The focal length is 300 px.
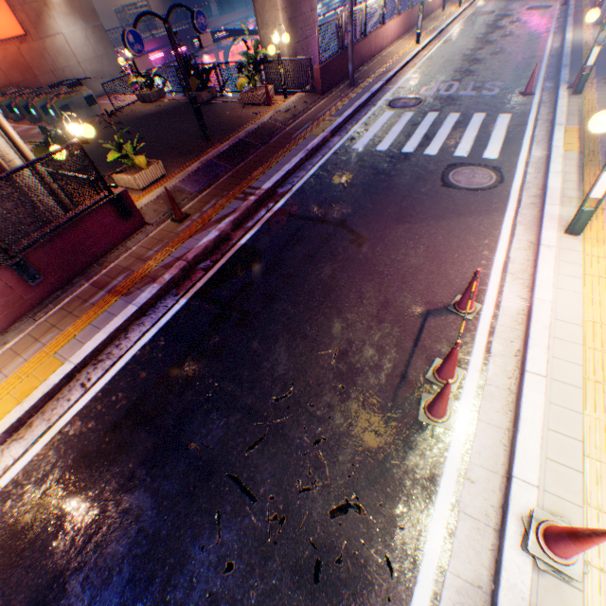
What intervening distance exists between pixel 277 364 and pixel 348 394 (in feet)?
3.95

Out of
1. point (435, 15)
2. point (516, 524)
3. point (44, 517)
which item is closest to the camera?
point (516, 524)

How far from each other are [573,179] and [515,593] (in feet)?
25.0

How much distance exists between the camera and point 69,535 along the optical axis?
3629 mm

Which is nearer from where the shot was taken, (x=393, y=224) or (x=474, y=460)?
(x=474, y=460)

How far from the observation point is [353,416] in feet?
13.4

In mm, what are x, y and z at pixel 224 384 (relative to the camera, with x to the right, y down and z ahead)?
(-1205, 1264, 4676)

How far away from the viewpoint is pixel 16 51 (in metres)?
17.7

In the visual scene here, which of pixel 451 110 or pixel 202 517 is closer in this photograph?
pixel 202 517

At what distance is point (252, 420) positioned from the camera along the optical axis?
13.9 feet

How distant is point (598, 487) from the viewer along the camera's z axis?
10.0 feet

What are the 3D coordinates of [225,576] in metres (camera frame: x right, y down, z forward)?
(-0.81, 2.87, 3.18)

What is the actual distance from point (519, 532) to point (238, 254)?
20.4ft

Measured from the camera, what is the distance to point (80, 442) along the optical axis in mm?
4383

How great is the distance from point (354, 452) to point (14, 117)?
24137 millimetres

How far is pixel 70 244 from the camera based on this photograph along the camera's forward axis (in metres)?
6.37

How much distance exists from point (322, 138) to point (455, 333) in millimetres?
8055

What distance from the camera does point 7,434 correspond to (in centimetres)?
449

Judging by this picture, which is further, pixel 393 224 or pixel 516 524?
pixel 393 224

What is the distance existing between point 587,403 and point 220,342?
16.7 ft

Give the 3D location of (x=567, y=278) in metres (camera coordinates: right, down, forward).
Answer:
(4.21, -0.38, 4.82)

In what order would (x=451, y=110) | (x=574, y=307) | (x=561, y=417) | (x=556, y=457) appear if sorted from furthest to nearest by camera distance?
(x=451, y=110), (x=574, y=307), (x=561, y=417), (x=556, y=457)

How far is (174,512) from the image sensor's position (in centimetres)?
363
